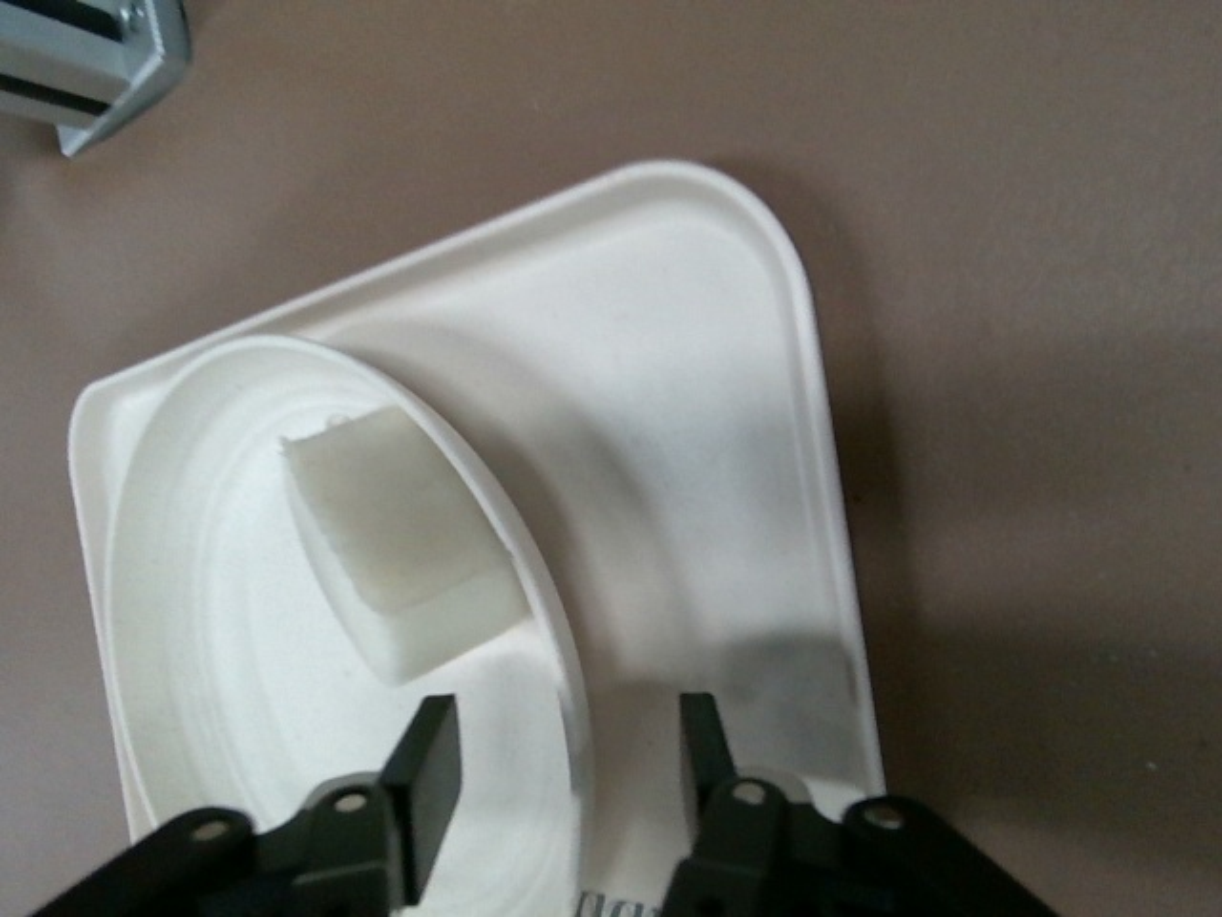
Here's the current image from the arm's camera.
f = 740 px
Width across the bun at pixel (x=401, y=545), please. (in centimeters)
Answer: 4 cm.
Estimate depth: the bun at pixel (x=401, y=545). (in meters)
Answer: 0.17 m.
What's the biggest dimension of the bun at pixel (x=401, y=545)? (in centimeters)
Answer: 6 cm.
